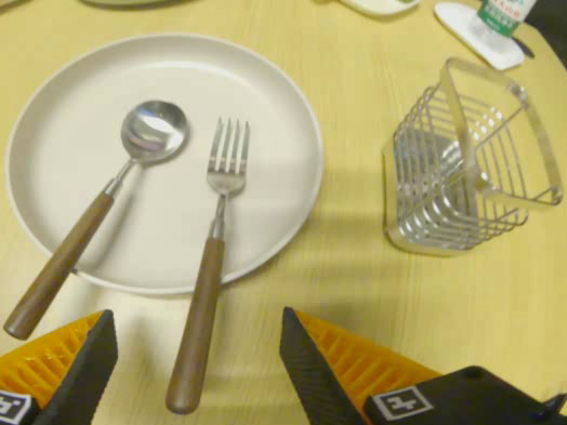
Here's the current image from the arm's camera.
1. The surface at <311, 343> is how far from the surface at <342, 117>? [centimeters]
21cm
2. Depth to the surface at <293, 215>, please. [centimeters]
20cm
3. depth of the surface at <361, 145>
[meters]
0.27m
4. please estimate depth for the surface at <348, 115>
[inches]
11in
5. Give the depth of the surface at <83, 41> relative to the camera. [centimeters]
26cm
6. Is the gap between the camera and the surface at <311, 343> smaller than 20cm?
yes
